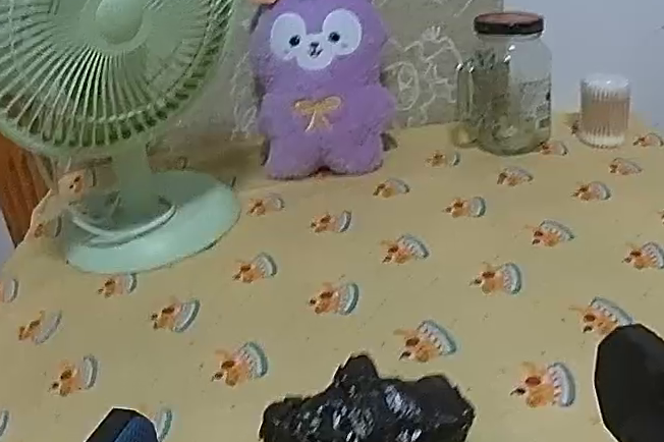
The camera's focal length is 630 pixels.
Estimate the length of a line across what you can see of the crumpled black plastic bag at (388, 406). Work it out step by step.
Actual span ≈ 10.4 cm
Opposite edges: (259, 432), (461, 392)
Apparent span = √((461 - 259)² + (432 - 392)²) = 206 px
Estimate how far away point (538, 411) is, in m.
0.327
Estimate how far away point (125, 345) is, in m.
0.394
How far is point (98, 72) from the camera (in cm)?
36.5
